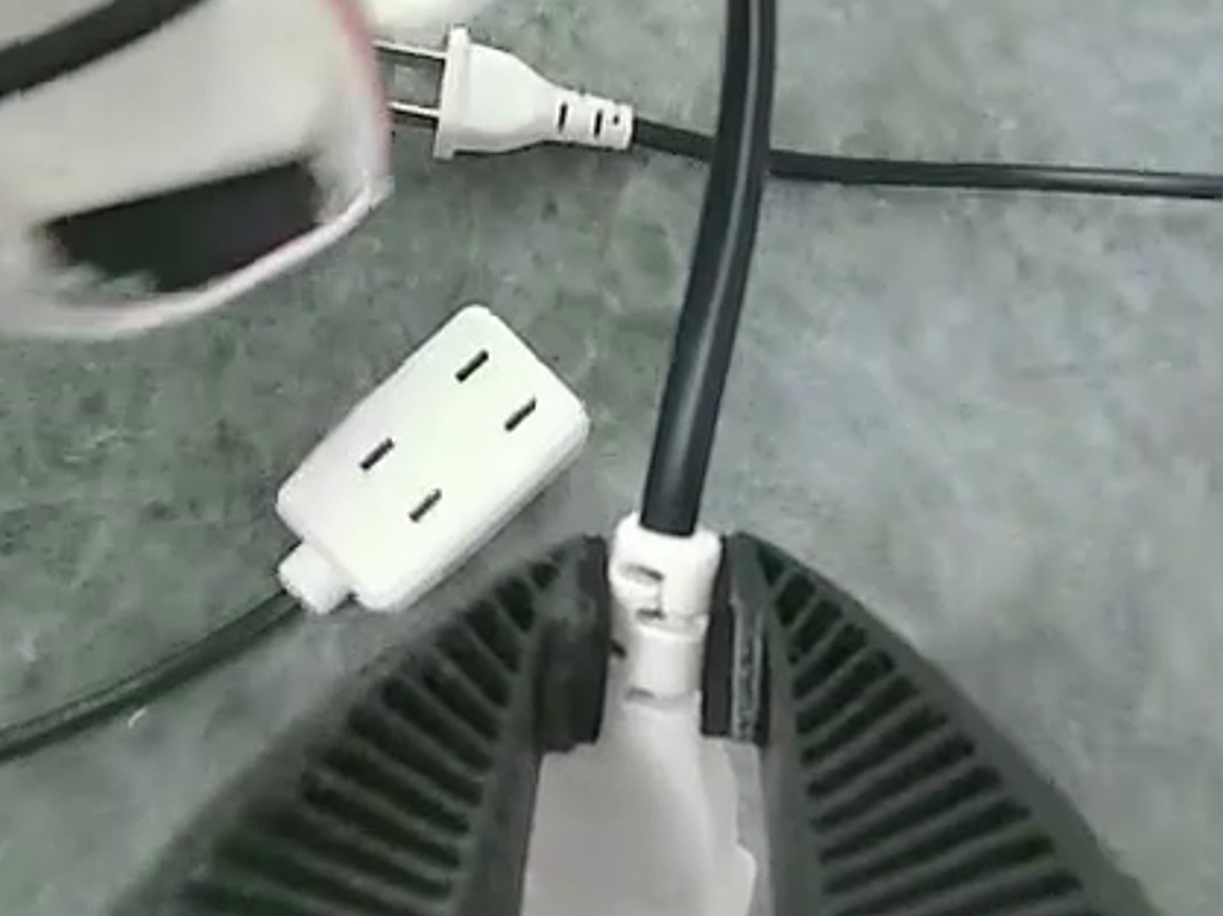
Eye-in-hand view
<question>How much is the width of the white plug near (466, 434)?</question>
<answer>About 1.3in across.</answer>
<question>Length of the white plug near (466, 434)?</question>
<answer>It's 2.3in long.</answer>
